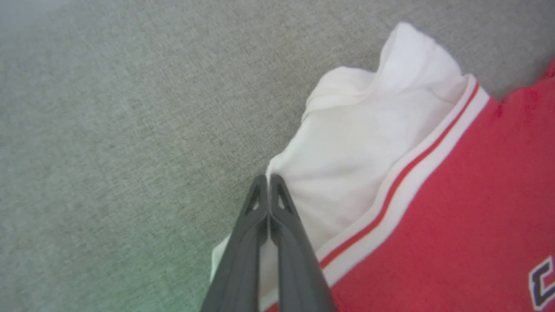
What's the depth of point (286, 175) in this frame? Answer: 10.3 centimeters
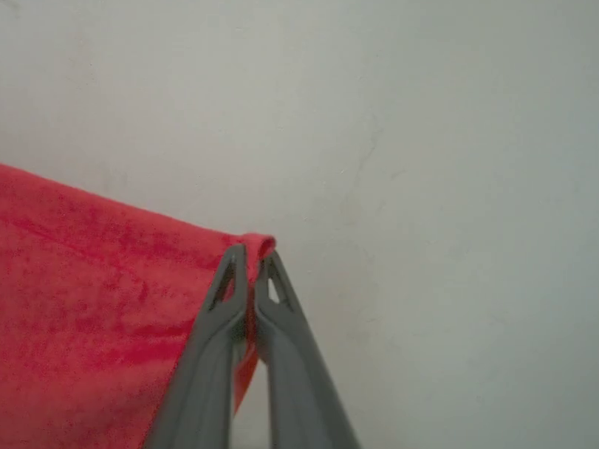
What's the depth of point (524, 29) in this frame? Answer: 28.8 centimeters
